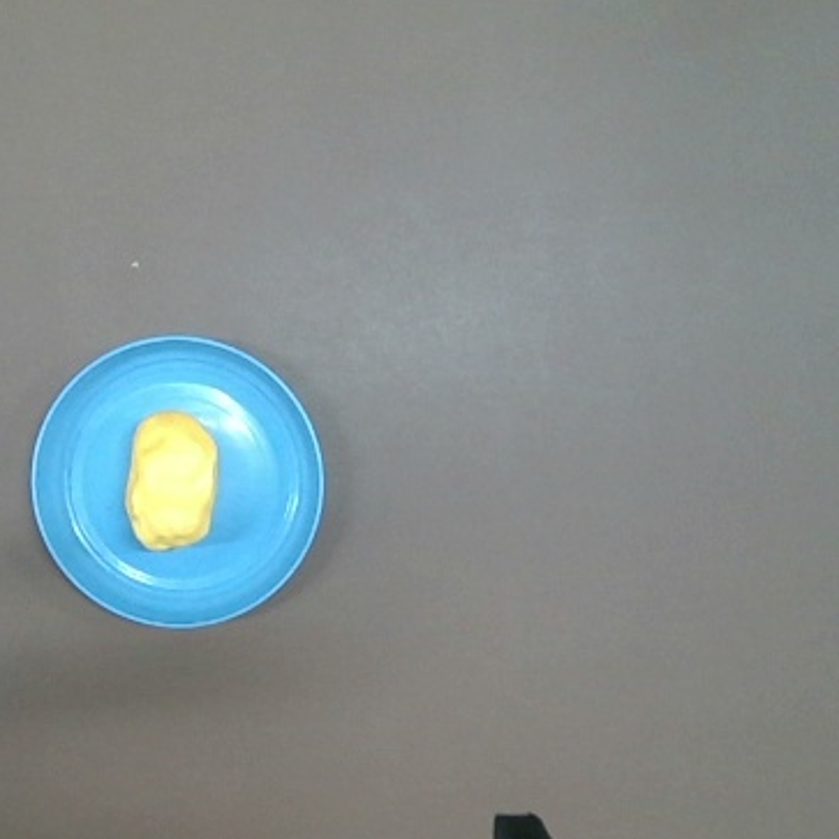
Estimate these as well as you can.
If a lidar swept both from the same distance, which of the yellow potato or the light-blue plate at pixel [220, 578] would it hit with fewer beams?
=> the yellow potato
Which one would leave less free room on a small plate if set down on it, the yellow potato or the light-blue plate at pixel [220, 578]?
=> the light-blue plate
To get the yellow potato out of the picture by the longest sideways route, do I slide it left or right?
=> right
